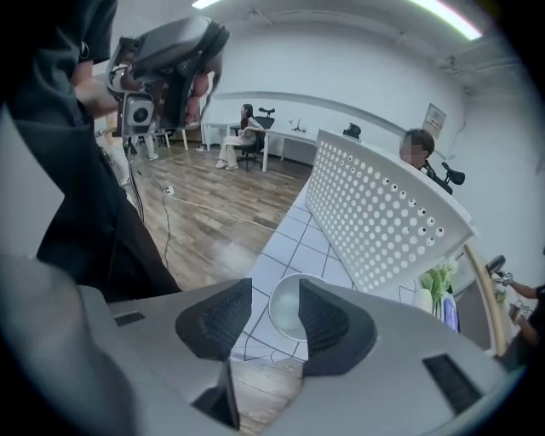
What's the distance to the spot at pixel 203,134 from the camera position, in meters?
3.18 m
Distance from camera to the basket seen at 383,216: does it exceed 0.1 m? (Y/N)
Y
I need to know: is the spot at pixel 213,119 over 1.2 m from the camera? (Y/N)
Y
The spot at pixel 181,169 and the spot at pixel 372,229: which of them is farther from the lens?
the spot at pixel 181,169
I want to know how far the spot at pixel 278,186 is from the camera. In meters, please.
2.06 m
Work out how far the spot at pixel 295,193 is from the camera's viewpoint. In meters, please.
1.96 m
